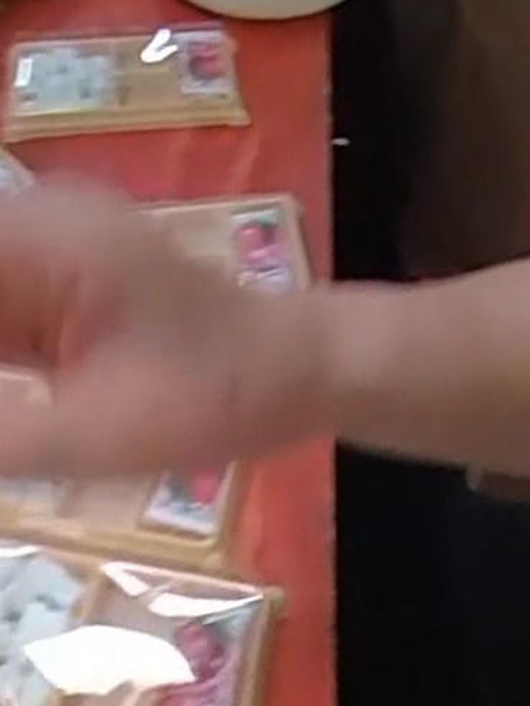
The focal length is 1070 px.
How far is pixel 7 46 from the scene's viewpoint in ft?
2.132

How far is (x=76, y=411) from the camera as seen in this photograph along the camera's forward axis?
23.6cm

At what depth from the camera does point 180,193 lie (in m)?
0.608

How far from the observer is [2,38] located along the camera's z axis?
65.2 centimetres

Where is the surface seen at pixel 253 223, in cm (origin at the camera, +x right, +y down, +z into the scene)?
(-0.6, -6.8, 56.1)

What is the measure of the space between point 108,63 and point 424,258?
43.7 cm

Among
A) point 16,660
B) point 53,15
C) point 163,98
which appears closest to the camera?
point 16,660

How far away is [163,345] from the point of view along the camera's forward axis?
244mm

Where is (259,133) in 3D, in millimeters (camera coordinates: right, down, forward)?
(-3, -127, 608)

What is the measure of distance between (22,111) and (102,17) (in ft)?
0.412

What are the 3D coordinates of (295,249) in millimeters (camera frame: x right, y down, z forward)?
(15, -53, 544)

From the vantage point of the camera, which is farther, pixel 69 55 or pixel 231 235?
pixel 69 55

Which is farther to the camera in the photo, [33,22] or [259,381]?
[33,22]

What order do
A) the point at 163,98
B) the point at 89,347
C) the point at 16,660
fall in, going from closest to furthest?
the point at 89,347 < the point at 16,660 < the point at 163,98

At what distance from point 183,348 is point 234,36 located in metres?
0.460

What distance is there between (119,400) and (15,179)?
1.183ft

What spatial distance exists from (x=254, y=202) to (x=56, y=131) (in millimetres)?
130

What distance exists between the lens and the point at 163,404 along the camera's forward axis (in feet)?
0.799

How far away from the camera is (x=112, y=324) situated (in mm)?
242

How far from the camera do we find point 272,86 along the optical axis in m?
0.632

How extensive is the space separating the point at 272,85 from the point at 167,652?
1.148ft

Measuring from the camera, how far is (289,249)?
540mm

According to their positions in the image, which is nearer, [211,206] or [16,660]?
[16,660]
